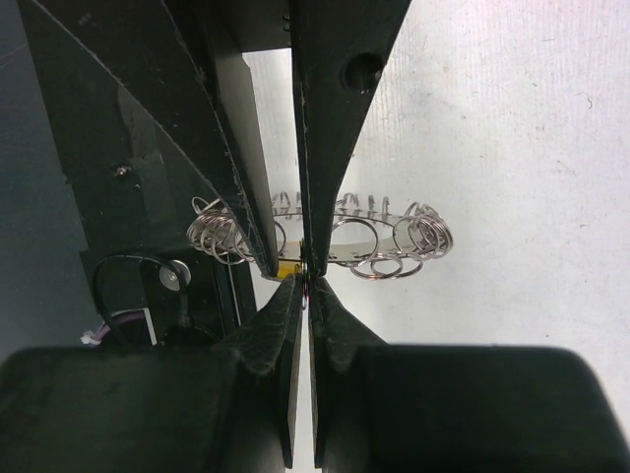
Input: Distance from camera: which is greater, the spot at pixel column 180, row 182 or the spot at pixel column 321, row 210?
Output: Given the spot at pixel column 180, row 182 and the spot at pixel column 321, row 210, the farther one from the lens is the spot at pixel column 180, row 182.
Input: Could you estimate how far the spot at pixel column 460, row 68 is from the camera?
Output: The depth of the spot at pixel column 460, row 68 is 0.33 metres.
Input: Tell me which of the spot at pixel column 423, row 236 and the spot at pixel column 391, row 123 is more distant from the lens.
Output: Comparing the spot at pixel column 423, row 236 with the spot at pixel column 391, row 123, the object at greater depth is the spot at pixel column 391, row 123.
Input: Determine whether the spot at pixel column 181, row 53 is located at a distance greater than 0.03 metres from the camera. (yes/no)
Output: Yes
